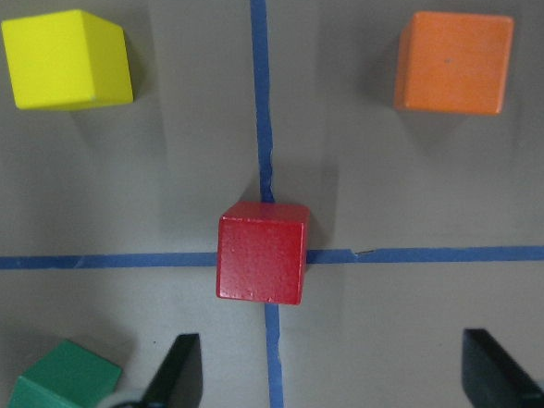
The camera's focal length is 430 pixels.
Q1. Horizontally in the frame, is the hand to the right or left of the green cube located at (69, 377)?
A1. right

Q2. Which direction on screen, down or up, brings the green cube located at (69, 377) to the red block located at (263, 236)?
A2. up

Q3. To reach the red block located at (263, 236), does the green cube located at (69, 377) need to go left or right, judging by the image?
A3. right

Q4. To end up at the yellow cube located at (68, 63), should the red block located at (263, 236) be nudged left or right?
A4. left

Q5. Is the gripper's fingertip position short of the green cube located at (69, 377) after moving 0.2 metres forward?
A5. no

Q6. For reaching the yellow cube located at (68, 63), does the red block located at (263, 236) go up or down in the picture?
A6. up

